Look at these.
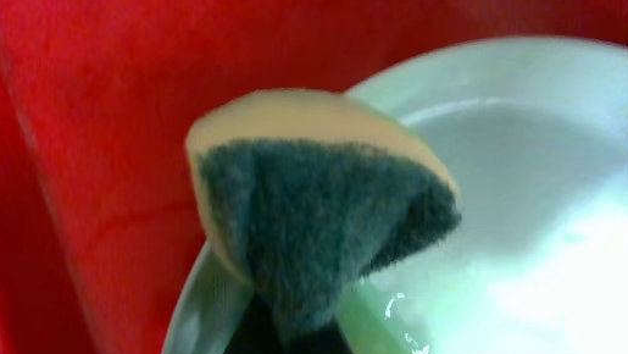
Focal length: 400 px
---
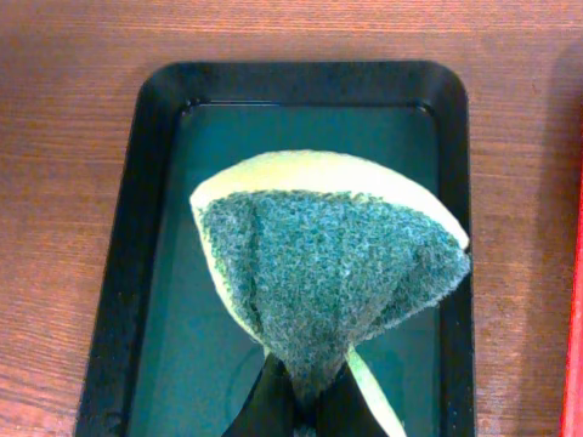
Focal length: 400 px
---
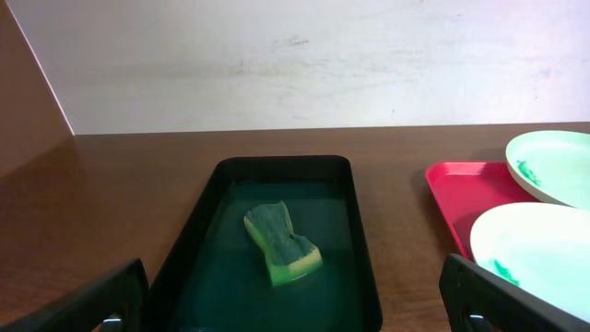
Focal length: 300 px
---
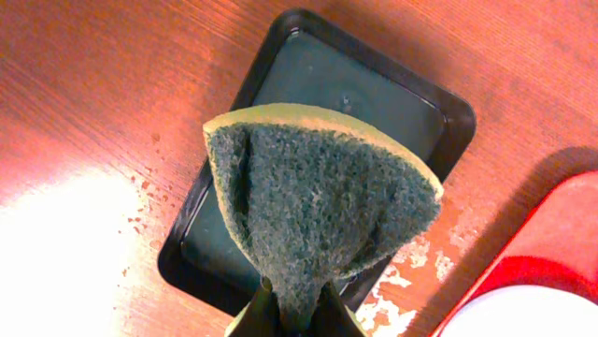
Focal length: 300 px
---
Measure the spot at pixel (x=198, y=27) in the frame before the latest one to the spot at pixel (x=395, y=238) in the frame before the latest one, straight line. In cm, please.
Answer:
Approx. 49.8 centimeters.
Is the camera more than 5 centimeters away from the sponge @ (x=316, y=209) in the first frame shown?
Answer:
Yes.
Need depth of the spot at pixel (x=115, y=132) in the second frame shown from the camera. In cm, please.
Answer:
Approx. 29.0 centimeters.
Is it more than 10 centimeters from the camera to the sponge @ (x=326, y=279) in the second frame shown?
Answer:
No.
